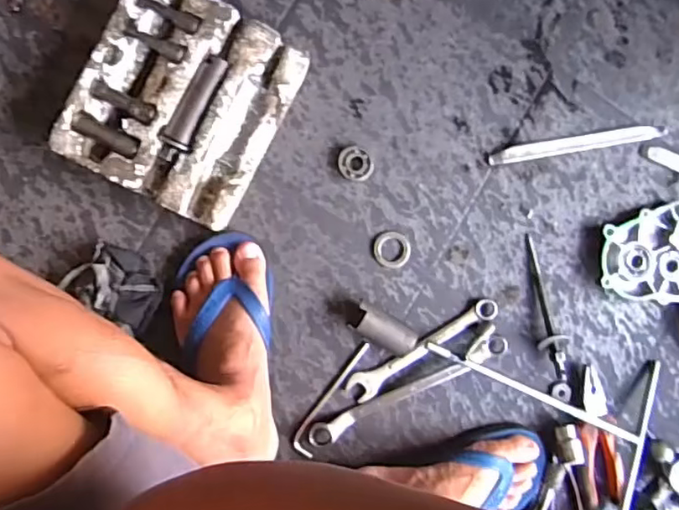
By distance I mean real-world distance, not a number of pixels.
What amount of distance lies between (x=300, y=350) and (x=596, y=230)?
0.382m

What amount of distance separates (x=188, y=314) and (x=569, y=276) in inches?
17.63

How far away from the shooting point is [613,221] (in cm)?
69.9

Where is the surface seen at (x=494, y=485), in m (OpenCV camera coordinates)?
(0.170, 0.252, 0.633)

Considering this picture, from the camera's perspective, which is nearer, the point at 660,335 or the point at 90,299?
the point at 90,299

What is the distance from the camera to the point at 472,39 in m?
0.688

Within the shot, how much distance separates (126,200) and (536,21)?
520 millimetres

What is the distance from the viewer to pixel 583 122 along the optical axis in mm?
699

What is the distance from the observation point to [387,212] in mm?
679

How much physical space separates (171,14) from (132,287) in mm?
285

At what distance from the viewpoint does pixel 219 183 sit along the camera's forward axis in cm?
64.0

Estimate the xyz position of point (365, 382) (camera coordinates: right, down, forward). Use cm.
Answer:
(3.1, 14.7, 67.5)

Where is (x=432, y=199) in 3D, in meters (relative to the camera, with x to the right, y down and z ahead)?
(0.110, -0.065, 0.685)

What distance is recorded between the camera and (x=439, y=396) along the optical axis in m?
0.690

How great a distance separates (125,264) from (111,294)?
0.121ft

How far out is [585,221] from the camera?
704 millimetres

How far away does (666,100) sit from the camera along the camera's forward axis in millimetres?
717

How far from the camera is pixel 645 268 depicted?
69.6 cm

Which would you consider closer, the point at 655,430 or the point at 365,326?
the point at 365,326

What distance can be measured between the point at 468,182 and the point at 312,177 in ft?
0.605

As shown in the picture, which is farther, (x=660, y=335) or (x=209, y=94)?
(x=660, y=335)
